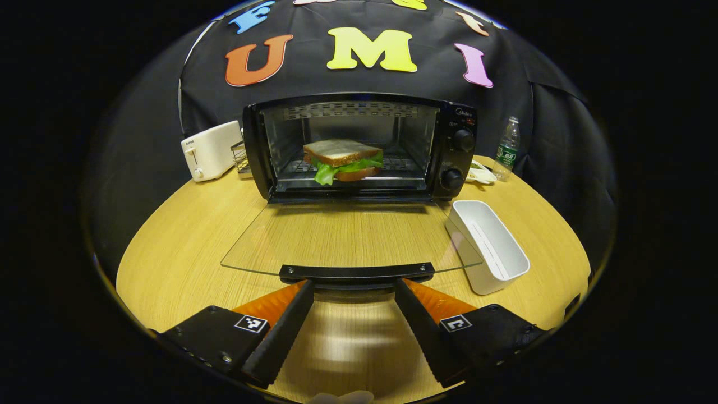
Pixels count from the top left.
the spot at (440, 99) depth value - 21.0 inches
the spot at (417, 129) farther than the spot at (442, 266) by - 3.4 inches
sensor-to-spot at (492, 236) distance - 8.1 inches
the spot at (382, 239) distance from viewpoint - 9.4 inches
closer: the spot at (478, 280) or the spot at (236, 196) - the spot at (478, 280)
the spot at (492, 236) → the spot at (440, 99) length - 25.2 inches
